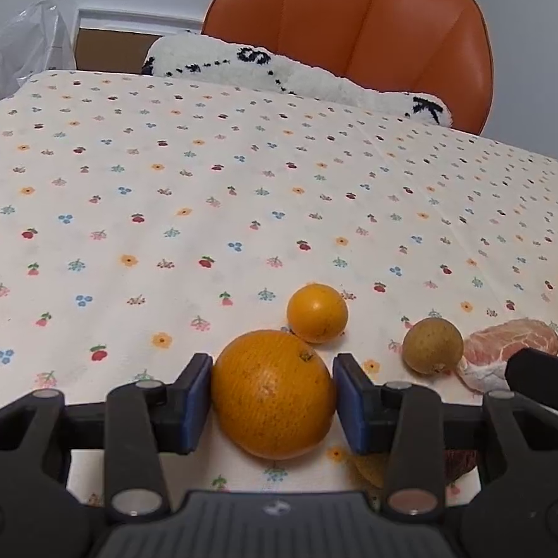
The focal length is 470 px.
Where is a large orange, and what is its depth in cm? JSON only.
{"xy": [272, 388], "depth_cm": 12.9}
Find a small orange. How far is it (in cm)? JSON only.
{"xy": [318, 310], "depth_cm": 18.9}
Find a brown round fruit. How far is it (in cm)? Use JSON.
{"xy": [434, 345], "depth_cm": 18.8}
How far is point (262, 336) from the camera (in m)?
0.143
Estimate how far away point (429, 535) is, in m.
0.052
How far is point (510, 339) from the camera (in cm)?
20.2
